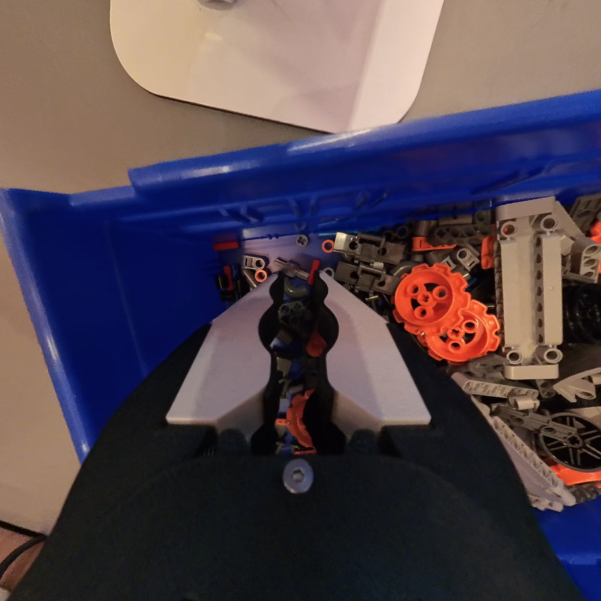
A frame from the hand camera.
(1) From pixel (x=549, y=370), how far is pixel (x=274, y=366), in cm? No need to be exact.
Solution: 14 cm
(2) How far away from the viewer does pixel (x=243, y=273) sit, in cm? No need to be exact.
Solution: 16 cm
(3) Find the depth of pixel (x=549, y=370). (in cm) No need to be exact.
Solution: 13 cm
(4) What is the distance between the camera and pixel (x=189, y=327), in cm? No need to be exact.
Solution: 13 cm
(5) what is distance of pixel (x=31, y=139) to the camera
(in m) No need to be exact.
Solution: 0.15 m
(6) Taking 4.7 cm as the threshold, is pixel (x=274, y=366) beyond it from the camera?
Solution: Yes
